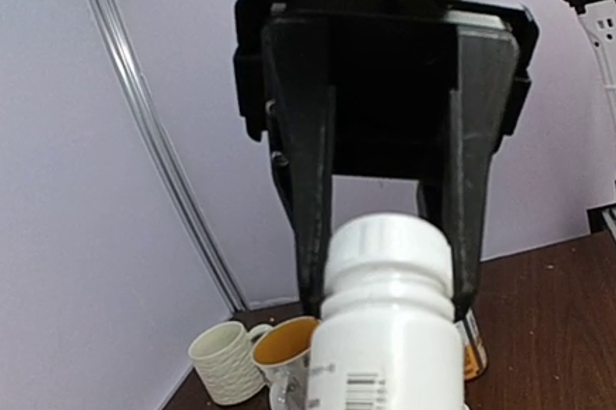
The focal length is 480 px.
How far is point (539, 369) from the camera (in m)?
0.48
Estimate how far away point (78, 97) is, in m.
0.69
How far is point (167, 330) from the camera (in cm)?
76.4
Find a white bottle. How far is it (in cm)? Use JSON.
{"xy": [385, 371], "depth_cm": 8.2}
